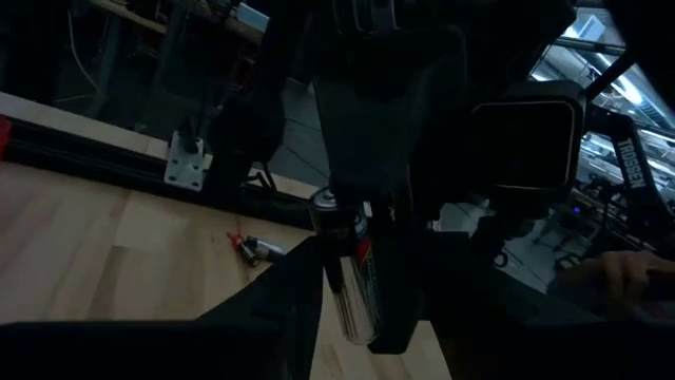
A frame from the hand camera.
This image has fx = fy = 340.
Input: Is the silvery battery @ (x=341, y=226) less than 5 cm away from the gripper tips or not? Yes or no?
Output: Yes
